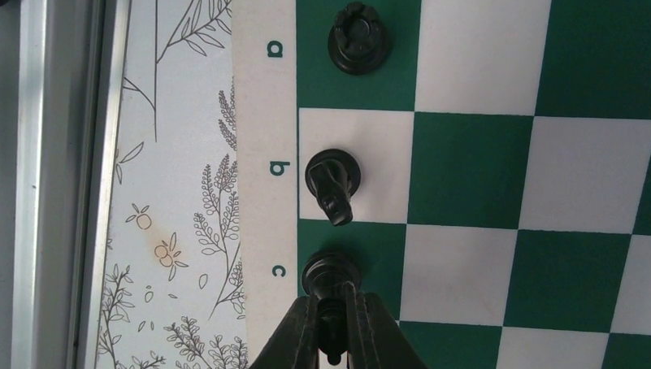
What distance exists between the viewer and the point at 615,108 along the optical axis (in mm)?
105

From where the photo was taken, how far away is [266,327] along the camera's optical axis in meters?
0.132

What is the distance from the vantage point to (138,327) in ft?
0.457

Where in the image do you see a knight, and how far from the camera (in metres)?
(332, 178), 0.093 metres

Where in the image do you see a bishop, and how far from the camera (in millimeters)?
(331, 270), 118 millimeters

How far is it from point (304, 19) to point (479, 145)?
0.222 ft

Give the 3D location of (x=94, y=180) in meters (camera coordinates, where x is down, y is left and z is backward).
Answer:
(-0.001, 0.084, -0.128)

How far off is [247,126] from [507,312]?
4.41 inches

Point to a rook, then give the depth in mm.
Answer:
(358,37), 85 mm

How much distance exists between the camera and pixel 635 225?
0.112 meters

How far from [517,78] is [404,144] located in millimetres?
39

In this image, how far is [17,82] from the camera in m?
0.119

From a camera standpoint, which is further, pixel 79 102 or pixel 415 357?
pixel 79 102

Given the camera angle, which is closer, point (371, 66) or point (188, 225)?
point (371, 66)

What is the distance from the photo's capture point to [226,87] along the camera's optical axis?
0.380 ft

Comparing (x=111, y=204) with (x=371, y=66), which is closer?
(x=371, y=66)

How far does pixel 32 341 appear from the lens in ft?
0.463

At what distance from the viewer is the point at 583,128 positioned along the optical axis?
0.350 feet

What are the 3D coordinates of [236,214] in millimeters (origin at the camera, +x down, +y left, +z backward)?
(11, 32, -125)

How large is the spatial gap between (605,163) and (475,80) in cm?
5.0
